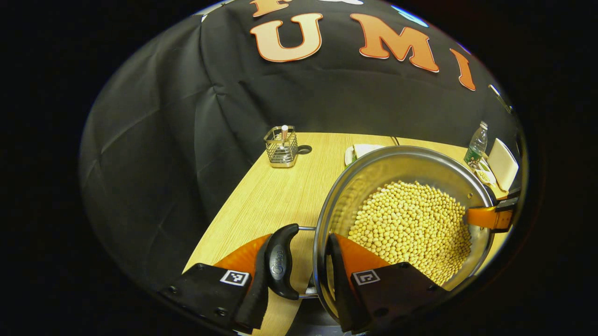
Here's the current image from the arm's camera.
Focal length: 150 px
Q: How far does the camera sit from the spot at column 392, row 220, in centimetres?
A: 15.4 centimetres
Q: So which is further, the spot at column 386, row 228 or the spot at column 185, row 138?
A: the spot at column 185, row 138
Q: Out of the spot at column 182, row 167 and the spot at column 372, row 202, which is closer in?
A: the spot at column 372, row 202
